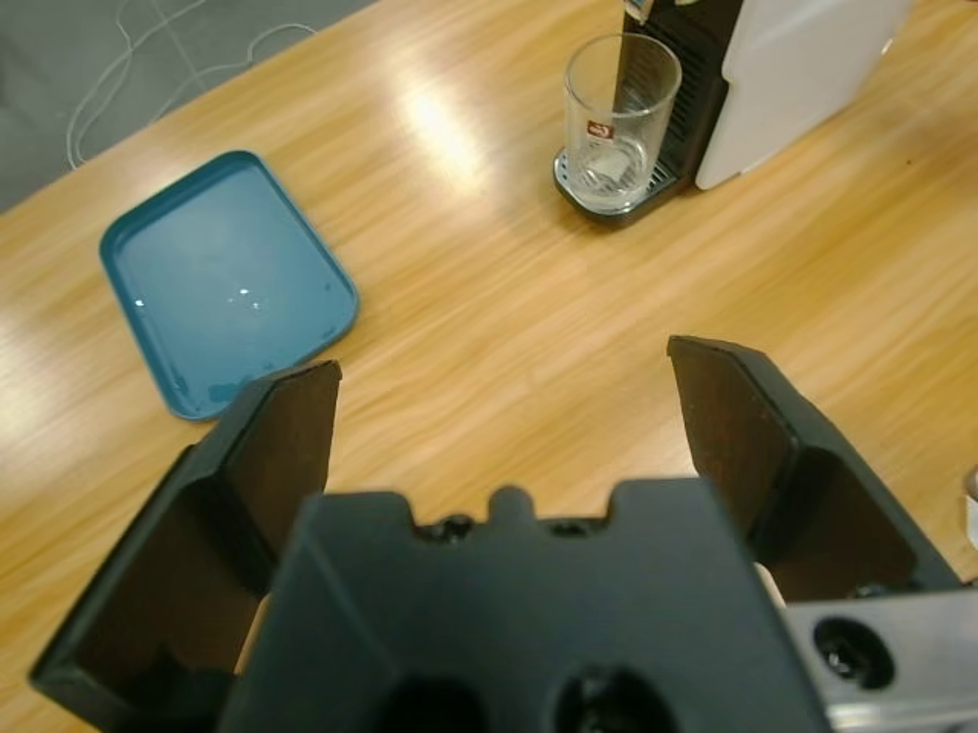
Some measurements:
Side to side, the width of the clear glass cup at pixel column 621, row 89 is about 2.6 inches.
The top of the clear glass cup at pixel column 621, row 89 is 4.2 inches above the table.
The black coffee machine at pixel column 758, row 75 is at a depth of 11.1 inches.
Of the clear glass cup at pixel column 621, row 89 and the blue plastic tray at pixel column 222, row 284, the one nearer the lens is the clear glass cup.
